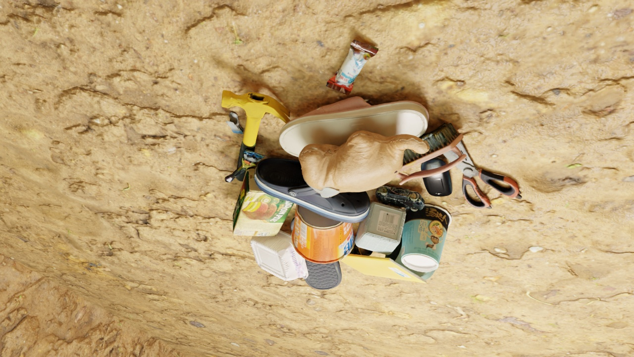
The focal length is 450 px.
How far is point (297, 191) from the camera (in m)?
0.89
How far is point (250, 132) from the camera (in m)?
0.91
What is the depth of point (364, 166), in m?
0.73
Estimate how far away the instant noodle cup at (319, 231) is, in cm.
102.8
